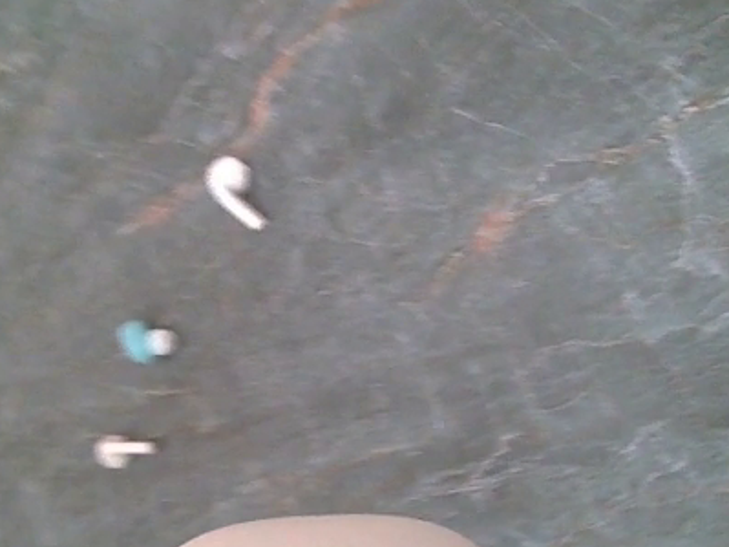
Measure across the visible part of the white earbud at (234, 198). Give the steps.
Physical size ≈ 2.8 cm
Endpoints: (223, 158), (241, 221)
Apparent size = √((241 − 223)² + (221 − 158)²) = 66 px
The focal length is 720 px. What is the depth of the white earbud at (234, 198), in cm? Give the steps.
Distance = focal length × physical size / apparent size = 720 × 2.8 / 66 = 30.5 cm
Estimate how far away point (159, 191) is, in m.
0.328
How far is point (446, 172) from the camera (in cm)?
25.2
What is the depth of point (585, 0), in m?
0.221
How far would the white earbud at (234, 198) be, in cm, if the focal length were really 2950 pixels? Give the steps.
Distance = focal length × physical size / apparent size = 2950 × 2.8 / 66 = 125.2 cm
